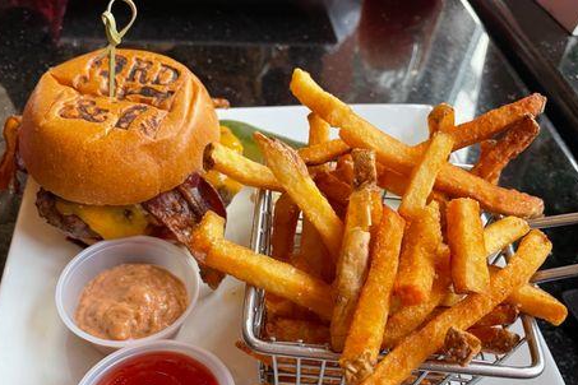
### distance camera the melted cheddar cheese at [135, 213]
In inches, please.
16.1

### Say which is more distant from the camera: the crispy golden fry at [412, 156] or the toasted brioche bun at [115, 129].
toasted brioche bun

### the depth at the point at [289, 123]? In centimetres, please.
47.2

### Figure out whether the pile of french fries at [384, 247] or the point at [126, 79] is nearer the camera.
pile of french fries at [384, 247]

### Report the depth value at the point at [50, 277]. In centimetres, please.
39.9

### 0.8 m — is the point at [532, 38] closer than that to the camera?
Yes

